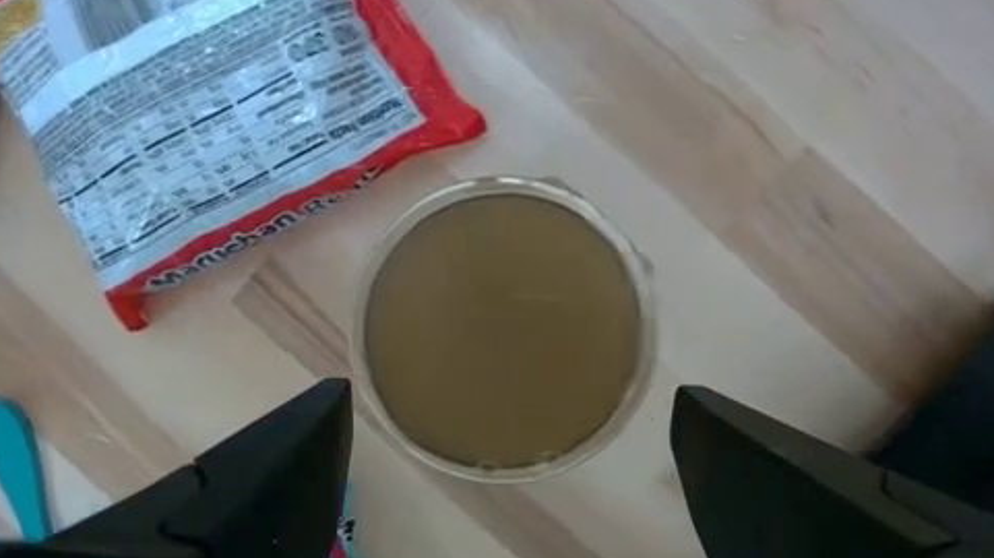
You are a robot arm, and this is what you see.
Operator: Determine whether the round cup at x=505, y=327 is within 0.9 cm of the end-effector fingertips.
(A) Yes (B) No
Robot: B
